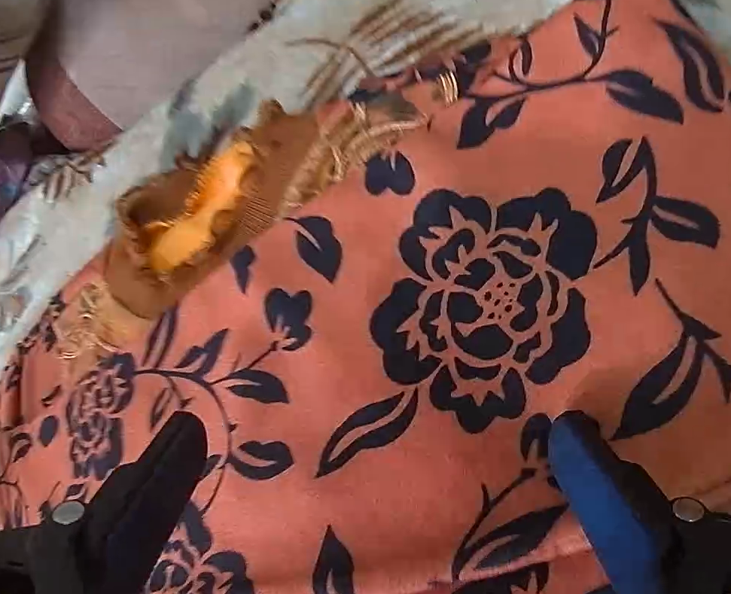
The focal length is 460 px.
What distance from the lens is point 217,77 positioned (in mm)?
313

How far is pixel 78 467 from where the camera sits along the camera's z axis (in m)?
0.191

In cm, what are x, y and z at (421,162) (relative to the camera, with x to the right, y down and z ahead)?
(2.0, -4.8, 15.9)

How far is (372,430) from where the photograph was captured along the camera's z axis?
0.131 m

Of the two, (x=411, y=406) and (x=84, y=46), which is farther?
(x=84, y=46)

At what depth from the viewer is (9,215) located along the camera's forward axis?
0.416 meters

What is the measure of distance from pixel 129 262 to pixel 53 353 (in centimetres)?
9.3

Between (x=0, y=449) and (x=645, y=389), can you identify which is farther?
(x=0, y=449)

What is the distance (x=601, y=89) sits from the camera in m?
0.131

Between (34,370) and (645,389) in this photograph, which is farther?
(34,370)

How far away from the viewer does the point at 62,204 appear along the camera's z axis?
1.240 ft

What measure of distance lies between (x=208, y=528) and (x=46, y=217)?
1.323ft

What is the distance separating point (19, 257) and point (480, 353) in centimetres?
48.1

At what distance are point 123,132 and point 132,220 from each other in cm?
22.9

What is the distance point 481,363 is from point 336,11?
0.869 feet

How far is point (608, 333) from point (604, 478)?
0.145ft

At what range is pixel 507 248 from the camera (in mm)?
132

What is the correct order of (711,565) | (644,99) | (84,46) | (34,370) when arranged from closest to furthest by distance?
(711,565) < (644,99) < (34,370) < (84,46)

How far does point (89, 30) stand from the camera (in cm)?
33.9

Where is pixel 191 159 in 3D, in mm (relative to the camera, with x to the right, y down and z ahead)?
(-116, -90, 282)

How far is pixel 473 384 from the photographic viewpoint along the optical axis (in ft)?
0.403

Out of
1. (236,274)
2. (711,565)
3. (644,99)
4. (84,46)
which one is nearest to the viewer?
(711,565)

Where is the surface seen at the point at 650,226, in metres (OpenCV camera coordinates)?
(0.080, -0.019, 0.112)
